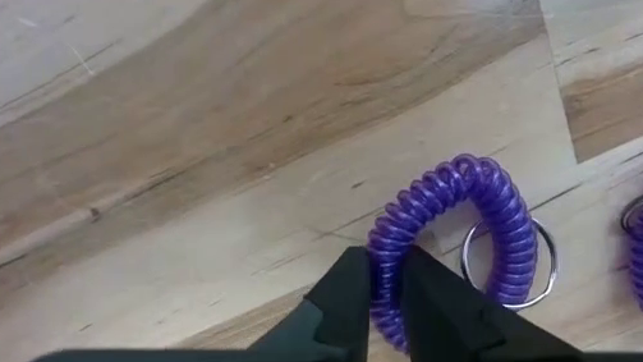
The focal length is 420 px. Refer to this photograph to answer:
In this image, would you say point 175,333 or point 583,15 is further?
point 175,333

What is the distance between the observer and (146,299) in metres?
0.104

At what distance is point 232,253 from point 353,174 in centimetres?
3.5

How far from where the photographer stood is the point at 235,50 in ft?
0.271

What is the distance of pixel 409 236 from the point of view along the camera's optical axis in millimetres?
94

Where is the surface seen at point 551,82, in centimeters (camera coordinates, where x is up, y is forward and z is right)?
(2.1, 8.5, 4.9)

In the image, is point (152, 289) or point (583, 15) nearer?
point (583, 15)

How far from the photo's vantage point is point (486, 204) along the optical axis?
0.091 m

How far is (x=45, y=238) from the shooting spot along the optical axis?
0.320 feet

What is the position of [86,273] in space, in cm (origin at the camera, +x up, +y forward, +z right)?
(-2.2, 10.1, -5.6)

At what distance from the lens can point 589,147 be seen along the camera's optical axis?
9.0 centimetres

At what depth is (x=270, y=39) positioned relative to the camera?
0.082 meters

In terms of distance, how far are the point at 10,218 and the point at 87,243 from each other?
16 mm

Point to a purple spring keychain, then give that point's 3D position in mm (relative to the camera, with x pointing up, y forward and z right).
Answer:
[451,237], at (-14, 99, 32)

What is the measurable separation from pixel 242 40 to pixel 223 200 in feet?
0.113

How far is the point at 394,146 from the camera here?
0.295ft

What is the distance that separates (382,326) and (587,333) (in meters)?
0.061
